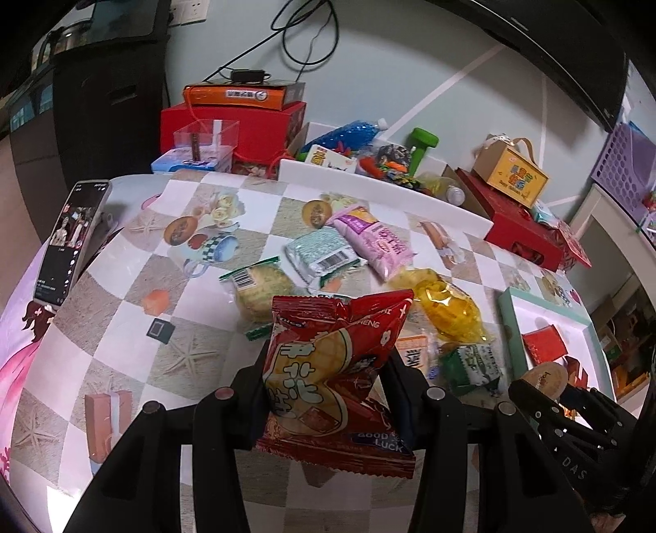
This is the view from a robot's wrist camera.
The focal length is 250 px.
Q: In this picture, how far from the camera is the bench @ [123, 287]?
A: 19.2 centimeters
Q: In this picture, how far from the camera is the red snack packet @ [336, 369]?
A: 8.2 centimeters
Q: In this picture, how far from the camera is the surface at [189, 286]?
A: 21.8 centimeters
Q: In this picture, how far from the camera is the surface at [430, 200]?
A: 38.8 centimeters
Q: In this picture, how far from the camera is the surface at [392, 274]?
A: 27.0 centimeters
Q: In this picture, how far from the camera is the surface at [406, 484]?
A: 14.2 centimeters
